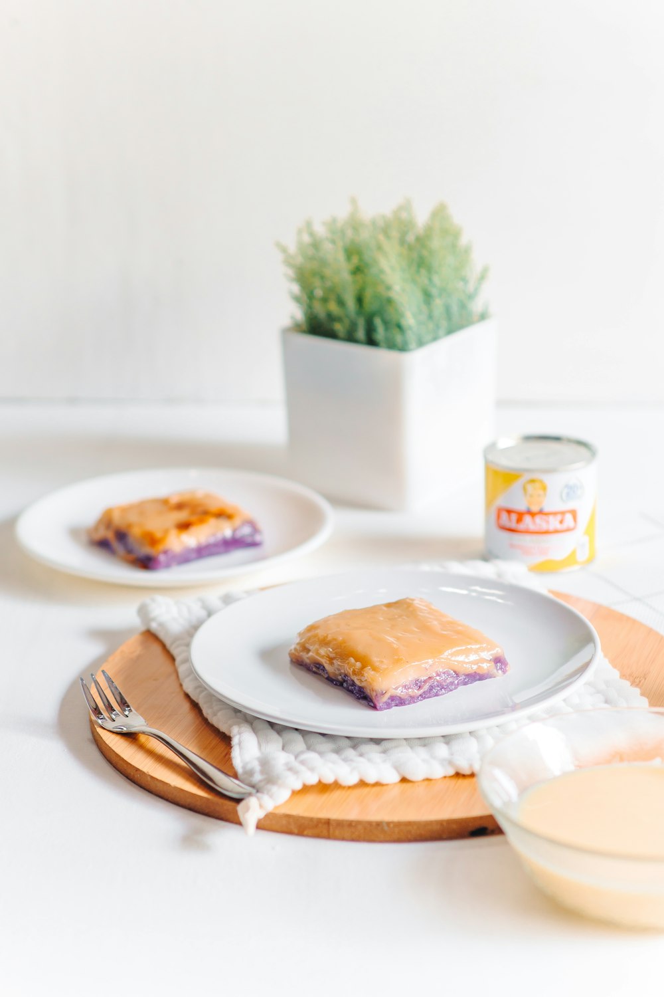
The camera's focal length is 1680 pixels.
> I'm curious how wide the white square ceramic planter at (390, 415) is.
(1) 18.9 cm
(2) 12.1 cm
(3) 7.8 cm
(2)
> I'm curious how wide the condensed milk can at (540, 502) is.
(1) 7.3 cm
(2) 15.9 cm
(1)
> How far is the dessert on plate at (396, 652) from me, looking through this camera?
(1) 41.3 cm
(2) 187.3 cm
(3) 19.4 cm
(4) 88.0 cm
(4)
